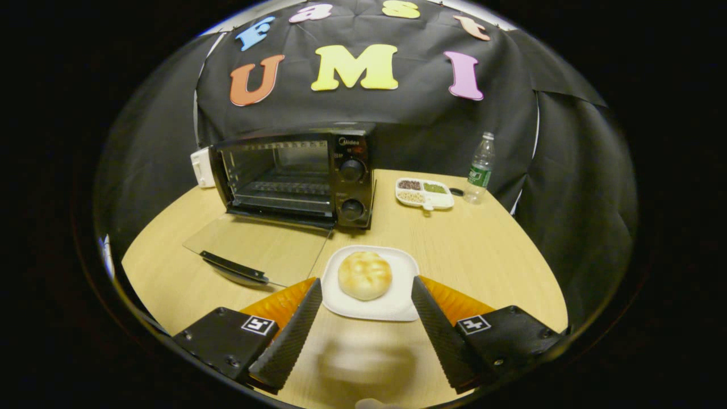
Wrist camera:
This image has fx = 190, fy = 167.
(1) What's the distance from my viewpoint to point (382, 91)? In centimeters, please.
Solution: 56.2 cm.
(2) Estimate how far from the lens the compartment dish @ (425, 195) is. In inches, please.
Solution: 18.3 in.
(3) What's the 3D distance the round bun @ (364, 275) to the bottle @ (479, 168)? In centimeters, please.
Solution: 41.1 cm.
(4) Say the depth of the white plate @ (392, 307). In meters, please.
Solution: 0.215 m.
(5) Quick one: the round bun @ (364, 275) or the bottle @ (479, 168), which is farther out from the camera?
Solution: The bottle.
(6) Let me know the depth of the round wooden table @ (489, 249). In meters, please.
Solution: 0.302 m.
